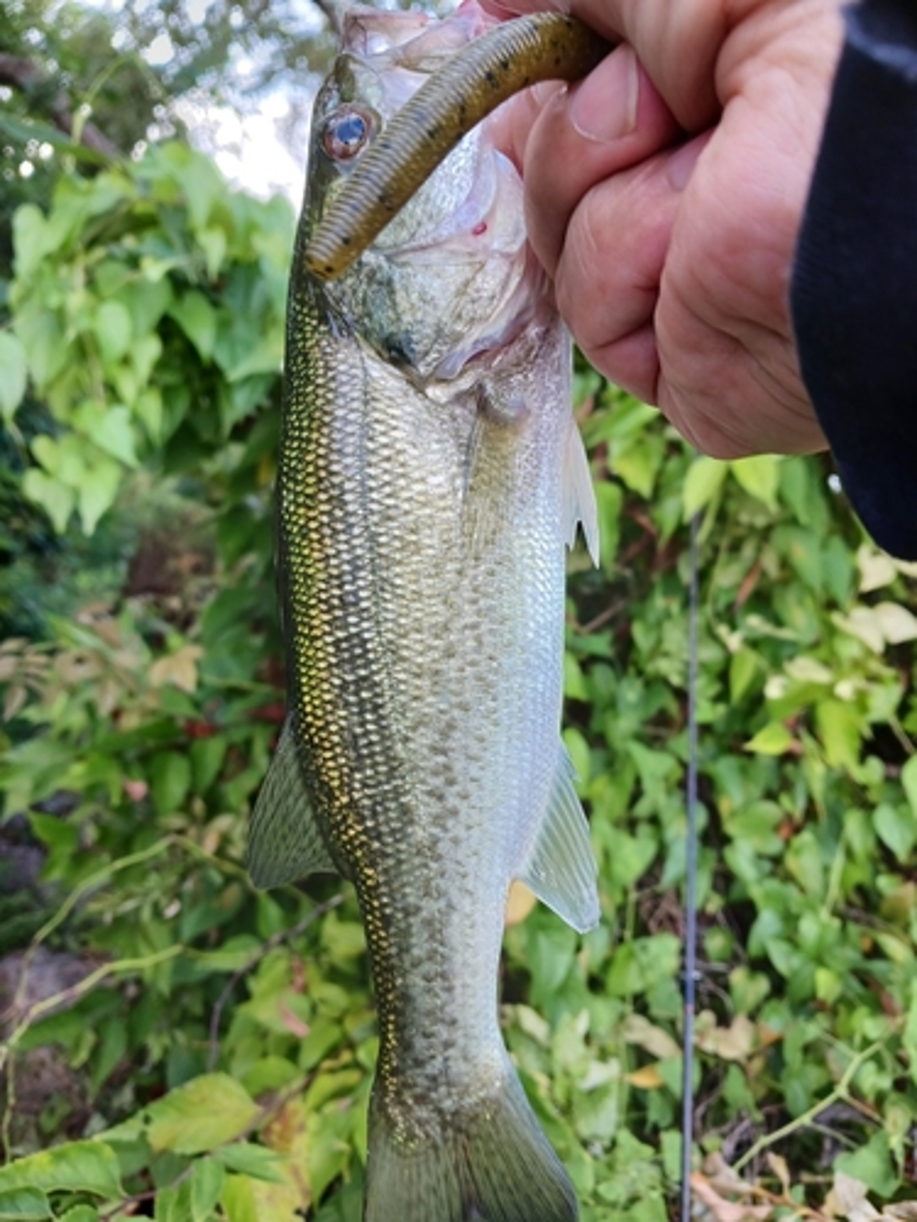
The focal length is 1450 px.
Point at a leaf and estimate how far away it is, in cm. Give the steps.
Position in the image: (191, 1118)
Edges: (106, 1137), (253, 1101)
Apparent span = sqrt((253 - 106)^2 + (1137 - 1101)^2) = 151 px
Physical span ≈ 4.5 cm
Depth = focal length * physical span / apparent span = 1450 * 4.5 / 151 = 43.2 cm
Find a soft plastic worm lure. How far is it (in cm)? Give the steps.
Position in the image: (446, 125)
Edges: (306, 252), (566, 15)
Apparent span = sqrt((566 - 306)^2 + (252 - 15)^2) = 352 px
Physical span ≈ 6.4 cm
Depth = focal length * physical span / apparent span = 1450 * 6.4 / 352 = 26.4 cm
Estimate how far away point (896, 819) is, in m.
0.555
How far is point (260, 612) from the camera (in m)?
0.558
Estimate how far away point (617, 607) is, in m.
0.585
